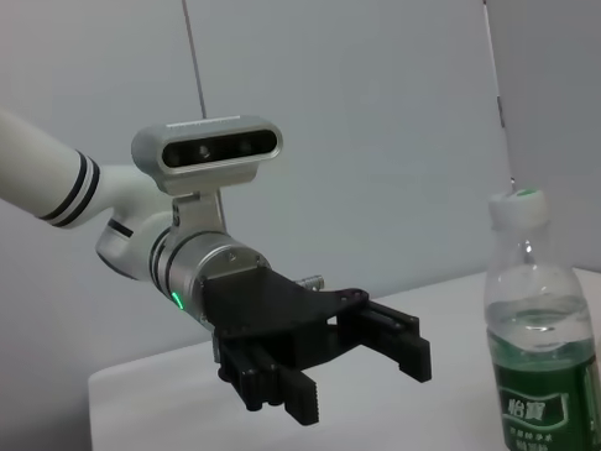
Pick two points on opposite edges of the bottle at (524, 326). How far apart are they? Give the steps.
Actual span ~ 5.8 cm
Opposite edges: (487, 332), (590, 316)
Apparent span = sqrt((590 - 487)**2 + (332 - 316)**2) = 104 px
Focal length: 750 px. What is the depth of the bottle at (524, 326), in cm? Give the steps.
Depth = focal length * actual span / apparent span = 750 * 5.8 / 104 = 41.8 cm
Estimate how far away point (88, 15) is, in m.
0.835
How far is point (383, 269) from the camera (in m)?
0.967
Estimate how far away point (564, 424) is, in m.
0.418
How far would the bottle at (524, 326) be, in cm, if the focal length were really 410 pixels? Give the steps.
Depth = focal length * actual span / apparent span = 410 * 5.8 / 104 = 22.9 cm
